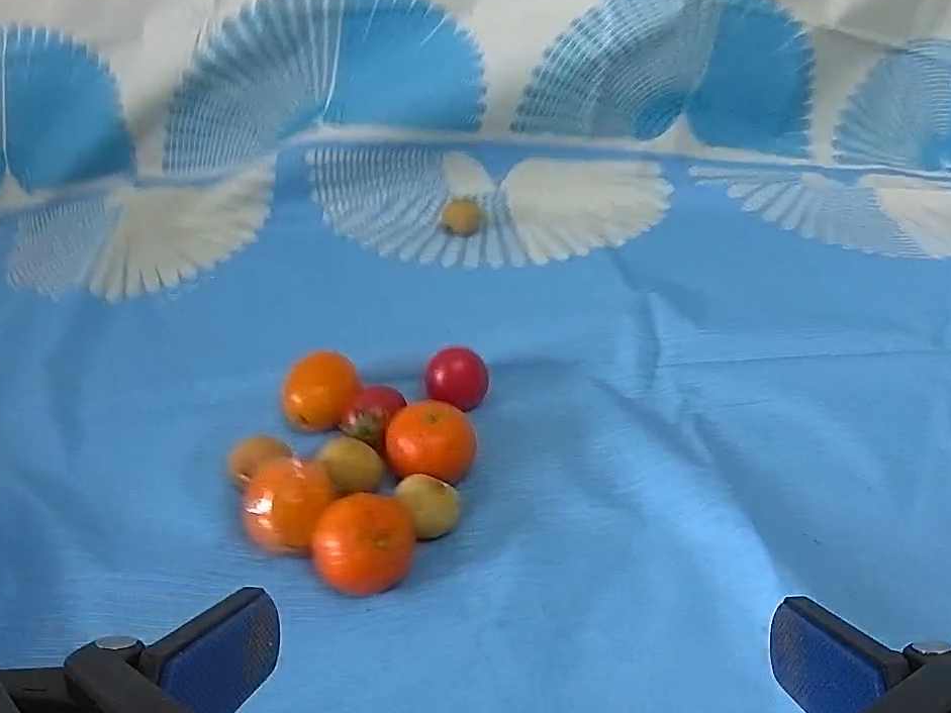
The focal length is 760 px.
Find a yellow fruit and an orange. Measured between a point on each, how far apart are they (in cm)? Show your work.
Yellow fruit: at (435, 502), depth ≈ 28.8 cm
Orange: at (362, 547), depth ≈ 26.2 cm
Difference in the image plane ≈ 2.7 cm
Depth difference = 28.8 - 26.2 = 2.6 cm
Total distance = √(difference in the image plane² + depth difference²) = √(2.7² + 2.6²) = 3.7 cm
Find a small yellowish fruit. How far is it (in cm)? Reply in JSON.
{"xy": [256, 451], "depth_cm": 30.9}
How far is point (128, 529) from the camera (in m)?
0.291
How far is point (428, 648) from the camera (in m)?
0.253
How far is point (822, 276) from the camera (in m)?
0.459
